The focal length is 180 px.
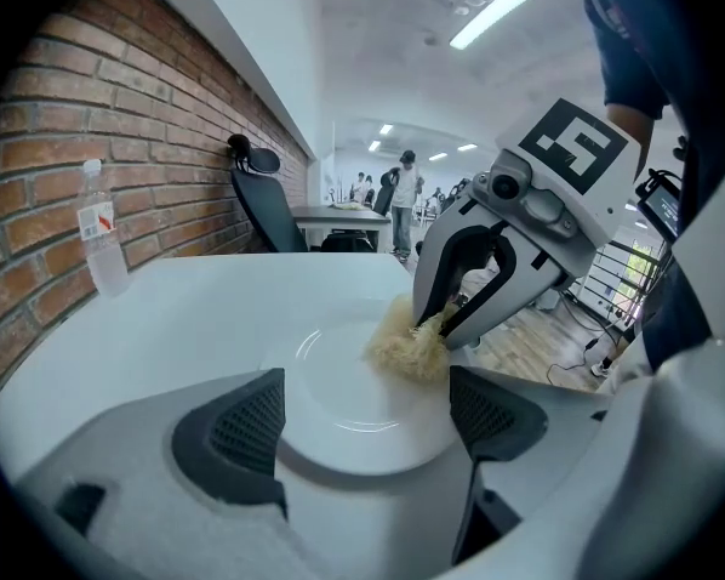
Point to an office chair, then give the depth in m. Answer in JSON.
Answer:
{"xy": [269, 202], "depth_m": 0.714}

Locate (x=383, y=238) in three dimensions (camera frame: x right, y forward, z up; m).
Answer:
(0.137, 1.160, 0.337)

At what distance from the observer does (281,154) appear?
1.22 m

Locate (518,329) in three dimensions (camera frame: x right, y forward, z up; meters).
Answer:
(1.425, 1.356, -0.379)

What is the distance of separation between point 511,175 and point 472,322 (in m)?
0.10

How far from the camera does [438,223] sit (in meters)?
0.14

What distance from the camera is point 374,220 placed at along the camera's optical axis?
1091mm

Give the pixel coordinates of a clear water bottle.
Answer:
(103, 245)

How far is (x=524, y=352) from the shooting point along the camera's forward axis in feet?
3.65

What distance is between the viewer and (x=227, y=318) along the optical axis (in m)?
0.19

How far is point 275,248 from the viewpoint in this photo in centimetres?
65.3

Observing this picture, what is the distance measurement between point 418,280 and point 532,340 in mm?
1855

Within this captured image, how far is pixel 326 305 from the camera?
0.22 metres

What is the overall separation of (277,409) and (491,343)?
5.240ft

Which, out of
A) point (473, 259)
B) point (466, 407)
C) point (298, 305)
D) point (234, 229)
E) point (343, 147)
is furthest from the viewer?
point (343, 147)

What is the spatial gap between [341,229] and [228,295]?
1.02 metres

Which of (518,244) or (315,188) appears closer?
(518,244)

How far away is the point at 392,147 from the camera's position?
3165mm

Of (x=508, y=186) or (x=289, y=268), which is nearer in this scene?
(x=508, y=186)
